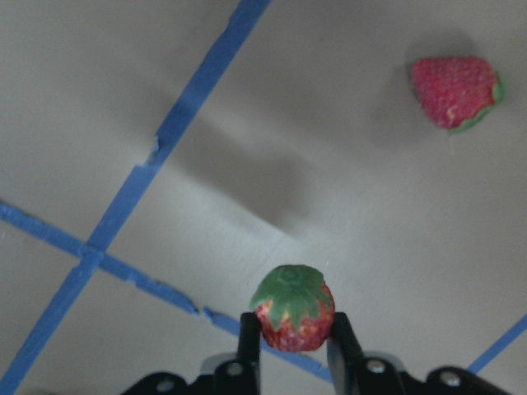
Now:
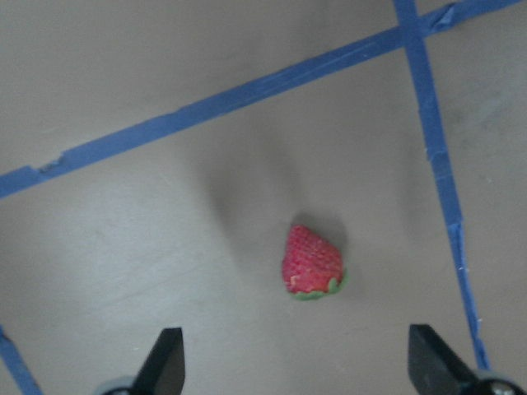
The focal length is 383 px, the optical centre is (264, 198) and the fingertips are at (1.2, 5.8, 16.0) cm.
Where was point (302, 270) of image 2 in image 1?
[456, 97]
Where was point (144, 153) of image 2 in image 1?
[226, 86]
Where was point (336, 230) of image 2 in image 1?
[456, 41]
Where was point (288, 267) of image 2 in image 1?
[437, 105]
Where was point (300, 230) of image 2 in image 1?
[424, 63]
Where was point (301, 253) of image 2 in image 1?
[443, 81]
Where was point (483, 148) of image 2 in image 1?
out of view
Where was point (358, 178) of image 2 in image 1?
out of view
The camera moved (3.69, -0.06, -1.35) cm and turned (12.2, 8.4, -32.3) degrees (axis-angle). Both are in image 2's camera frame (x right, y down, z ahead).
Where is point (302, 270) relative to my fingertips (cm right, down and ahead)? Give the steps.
Same point in image 1: (456, 97)
Lens distortion: small
Without the rotation = (456, 97) rotated by (-12.2, -8.4, 32.3) degrees = (392, 275)
Shift in x = 392 - 302 = 90 px
Pixels from centre = 392 - 264 = 128 px
Depth = (focal length * move right - pixels from centre * move ahead) / shift = (383 * 3.69 - 128 * (-1.35)) / 90 = (1413.27 - (-172.8)) / 90 = 1586.07 / 90 = 17.6 cm
Right of the camera = (x - centre x) * depth / focal length = (302 - 264) * 17.6 / 383 = 1.7 cm
Down from the camera = (y - centre y) * depth / focal length = (270 - 198) * 17.6 / 383 = 3.3 cm
From the fingertips = (right, down, depth) - fingertips = (1.7, 3.3, 17.6) - (1.2, 5.8, 16.0) = (0.5, -2.5, 1.6) cm
Would the fingertips close on that exact spot? no
